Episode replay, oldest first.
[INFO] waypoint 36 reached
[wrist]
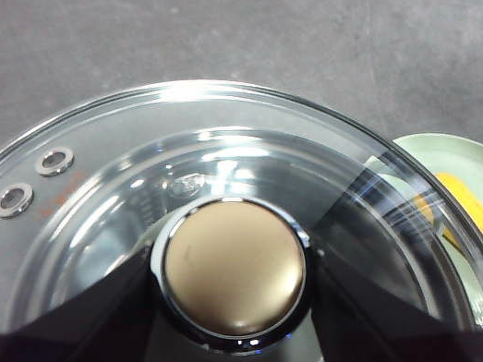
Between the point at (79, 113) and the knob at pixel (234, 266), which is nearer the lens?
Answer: The knob at pixel (234, 266)
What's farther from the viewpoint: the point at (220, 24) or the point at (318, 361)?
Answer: The point at (220, 24)
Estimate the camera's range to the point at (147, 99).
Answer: Around 20 centimetres
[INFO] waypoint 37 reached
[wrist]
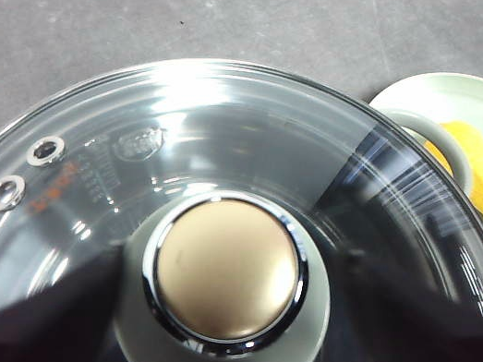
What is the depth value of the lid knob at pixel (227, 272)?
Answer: Around 12 centimetres
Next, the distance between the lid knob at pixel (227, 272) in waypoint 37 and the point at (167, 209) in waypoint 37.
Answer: Around 3 centimetres
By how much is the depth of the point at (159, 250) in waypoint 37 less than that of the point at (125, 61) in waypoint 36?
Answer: 41 centimetres
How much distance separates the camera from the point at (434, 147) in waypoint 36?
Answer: Around 47 centimetres
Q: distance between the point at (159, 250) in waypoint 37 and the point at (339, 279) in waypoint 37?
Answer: Around 12 centimetres
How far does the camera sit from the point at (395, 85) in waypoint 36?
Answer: Around 55 centimetres
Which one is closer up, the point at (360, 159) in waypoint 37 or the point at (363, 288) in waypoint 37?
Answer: The point at (363, 288) in waypoint 37
